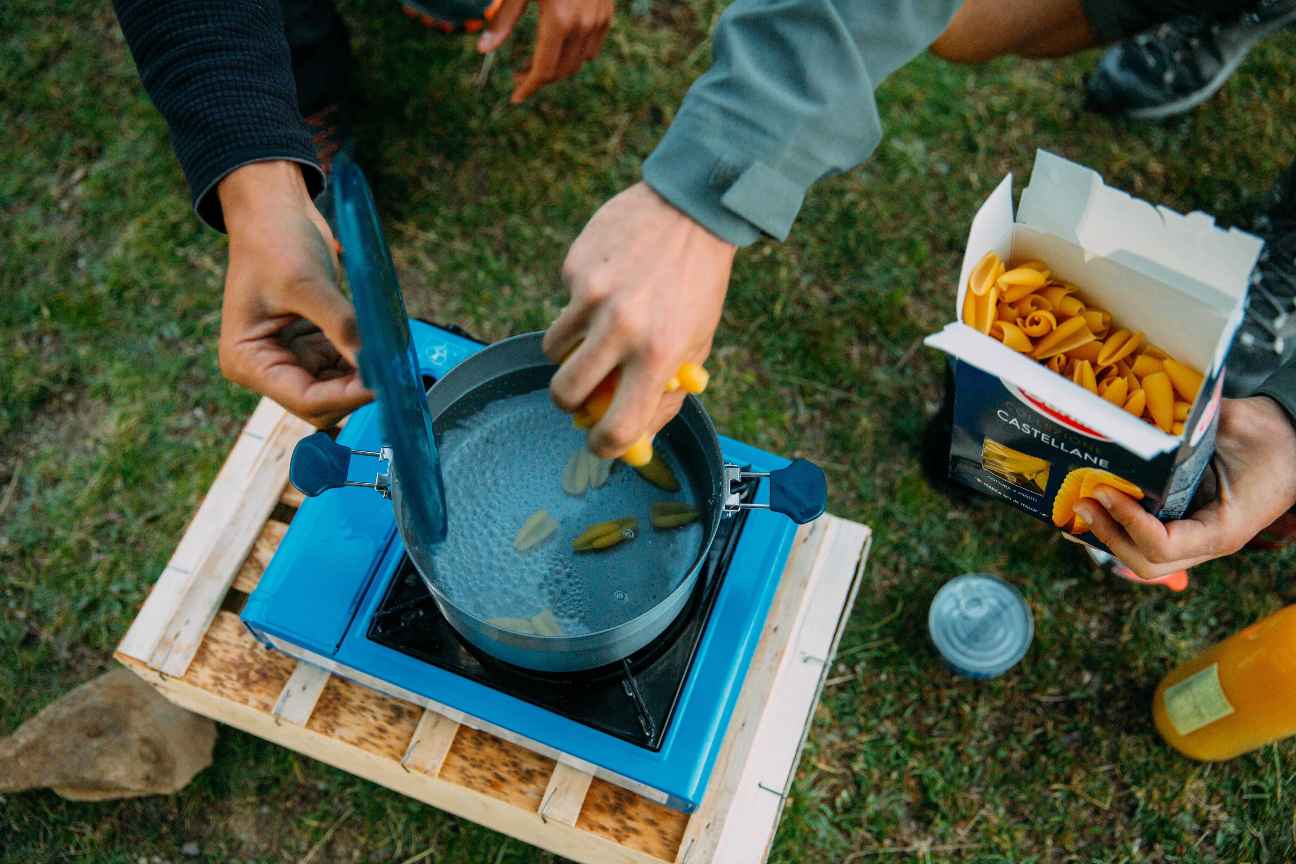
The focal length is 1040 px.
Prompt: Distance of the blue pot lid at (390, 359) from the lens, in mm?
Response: I'd estimate 473 mm.

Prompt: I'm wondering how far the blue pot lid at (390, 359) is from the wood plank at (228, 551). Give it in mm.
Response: It's about 387 mm.

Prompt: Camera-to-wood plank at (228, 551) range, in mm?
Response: Depth: 781 mm.

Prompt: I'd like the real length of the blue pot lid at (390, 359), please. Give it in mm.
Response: About 188 mm, I think.

